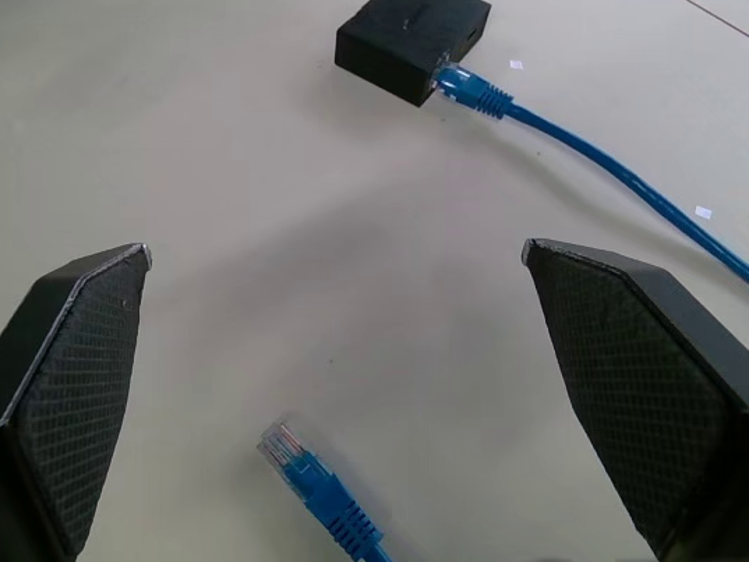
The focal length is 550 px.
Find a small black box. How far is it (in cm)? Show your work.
Location: (419, 24)
Edge pixels: (362, 8), (460, 58)
Span in the image = √((460 − 362)² + (58 − 8)²) = 110 px
Physical span ≈ 4.3 cm
Depth = focal length × physical span ÷ span in the image = 550 × 4.3 ÷ 110 = 21.5 cm
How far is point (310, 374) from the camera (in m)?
0.148
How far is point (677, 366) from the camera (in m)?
0.064
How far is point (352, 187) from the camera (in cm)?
18.4
